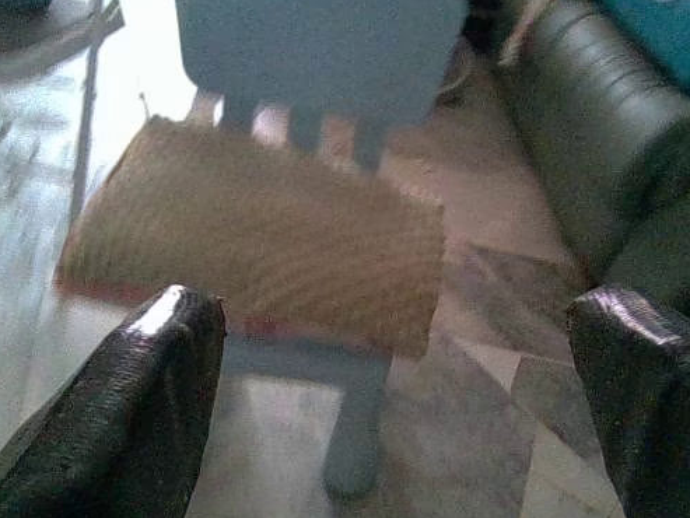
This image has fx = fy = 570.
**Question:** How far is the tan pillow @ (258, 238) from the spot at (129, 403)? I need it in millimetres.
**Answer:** 574 millimetres

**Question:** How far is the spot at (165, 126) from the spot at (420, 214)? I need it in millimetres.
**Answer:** 351 millimetres

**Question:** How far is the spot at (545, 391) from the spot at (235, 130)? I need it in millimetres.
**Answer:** 712 millimetres

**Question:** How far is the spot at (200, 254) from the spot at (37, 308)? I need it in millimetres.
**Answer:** 573 millimetres

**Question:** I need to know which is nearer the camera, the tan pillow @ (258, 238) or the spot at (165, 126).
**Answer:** The tan pillow @ (258, 238)

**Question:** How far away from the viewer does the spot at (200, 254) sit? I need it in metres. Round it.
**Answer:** 0.62 metres

